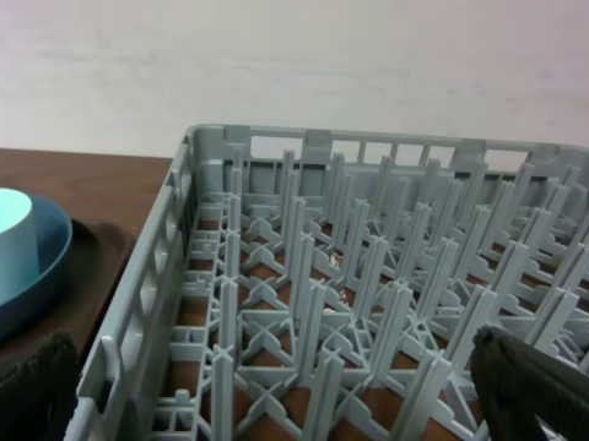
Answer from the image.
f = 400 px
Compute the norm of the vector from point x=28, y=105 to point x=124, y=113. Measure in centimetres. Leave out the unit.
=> 13.9
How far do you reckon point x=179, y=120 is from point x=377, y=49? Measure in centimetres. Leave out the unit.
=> 29.2
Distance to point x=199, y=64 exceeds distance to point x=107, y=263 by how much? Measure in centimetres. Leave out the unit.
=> 16.3
